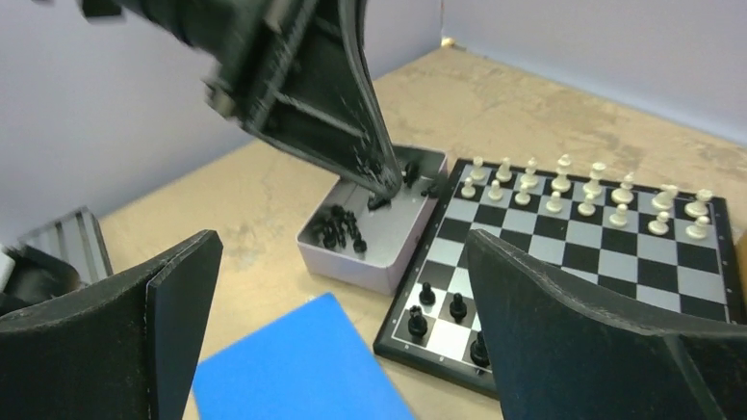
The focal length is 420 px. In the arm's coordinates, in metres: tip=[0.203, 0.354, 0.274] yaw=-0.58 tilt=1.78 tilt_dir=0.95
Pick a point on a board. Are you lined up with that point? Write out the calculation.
Board: pixel (674, 271)
Going straight down, the gripper lands: below the picture
Offset right in the picture ≈ 0.262 m
Offset up in the picture ≈ 0.142 m
Picture right, in the arm's axes = (cos(yaw), sin(yaw)) = (cos(-0.58), sin(-0.58)) = (0.836, -0.548)
Picture up, in the arm's axes = (-sin(yaw), cos(yaw)) = (0.548, 0.836)
Move = offset right × picture right + offset up × picture up = 0.262 × (0.836, -0.548) + 0.142 × (0.548, 0.836) = (0.297, -0.025) m
Goal = tip + move = (0.203, 0.354) + (0.297, -0.025) = (0.500, 0.329) m
Distance to move = √(0.297² + (-0.025)²) = 0.298 m
Lined up (within 0.02 m)? 0.298 ≥ 0.02, so no
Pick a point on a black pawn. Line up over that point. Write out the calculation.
Black pawn: pixel (427, 295)
Going straight down, the gripper lands: below the picture
Offset right in the picture ≈ 0.037 m
Offset up in the picture ≈ 0.143 m
Picture right, in the arm's axes = (cos(yaw), sin(yaw)) = (cos(-0.58), sin(-0.58)) = (0.836, -0.548)
Picture up, in the arm's axes = (-sin(yaw), cos(yaw)) = (0.548, 0.836)
Move = offset right × picture right + offset up × picture up = 0.037 × (0.836, -0.548) + 0.143 × (0.548, 0.836) = (0.109, 0.099) m
Goal = tip + move = (0.203, 0.354) + (0.109, 0.099) = (0.312, 0.453) m
Distance to move = √(0.109² + 0.099²) = 0.147 m
Lined up already (within 0.02 m)? 0.147 ≥ 0.02, so no
